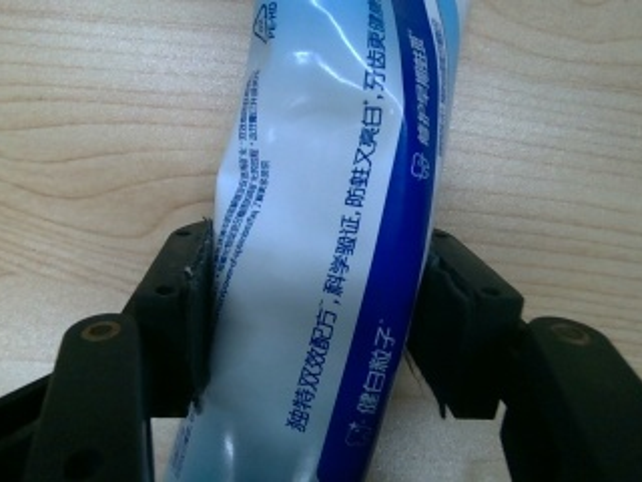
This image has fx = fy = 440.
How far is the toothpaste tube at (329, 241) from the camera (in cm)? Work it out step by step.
Physical size ≈ 3.7 cm
Edges: (214, 221), (424, 258)
Apparent size = √((424 − 214)² + (258 − 221)²) = 213 px
Distance = focal length × physical size ÷ apparent size = 440 × 3.7 ÷ 213 = 7.6 cm
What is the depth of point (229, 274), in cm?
7.7
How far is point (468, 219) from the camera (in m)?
0.108
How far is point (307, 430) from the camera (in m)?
0.072
